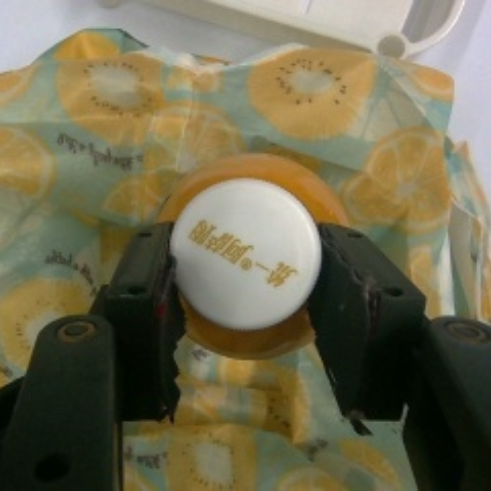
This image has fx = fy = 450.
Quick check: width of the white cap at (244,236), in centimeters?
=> Around 3.0 cm
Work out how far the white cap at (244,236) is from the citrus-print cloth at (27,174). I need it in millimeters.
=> Around 108 mm
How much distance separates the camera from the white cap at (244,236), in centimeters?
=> Around 9.4 cm
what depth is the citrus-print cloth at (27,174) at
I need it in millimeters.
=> Around 168 mm
